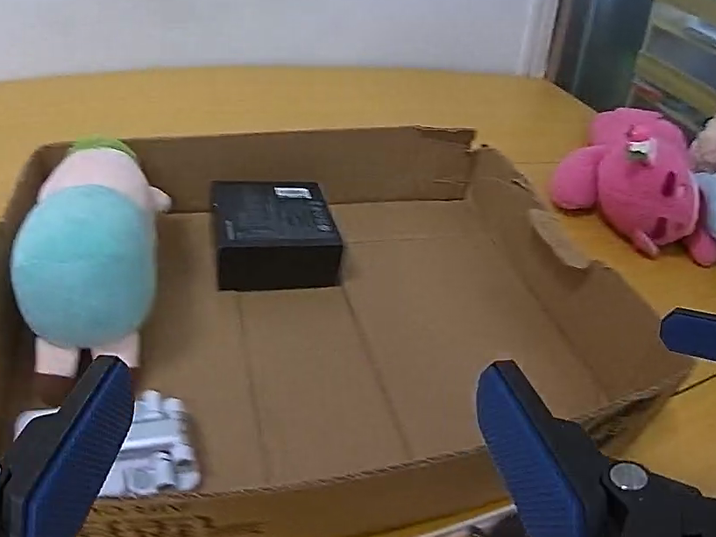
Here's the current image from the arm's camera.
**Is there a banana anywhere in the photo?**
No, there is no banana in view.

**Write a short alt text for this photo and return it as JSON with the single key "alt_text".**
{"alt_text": "A robot gripper's view of an open cardboard container on a wooden table, with assorted items inside and plush toys nearby."}

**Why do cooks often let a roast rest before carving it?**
Resting helps the meat hold on to its juices, so less runs out when it is sliced.

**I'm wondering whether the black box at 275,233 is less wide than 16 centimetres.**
Yes.

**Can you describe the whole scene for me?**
A shallow cardboard box sits on a yellowish wooden table, holding a plush toy with a light blue body, a black box and a white plastic object. A pink plush toy lies on the table to the right, with part of another beside it. Blue-padded gripper fingers reach in from the bottom and right edges of the picture.

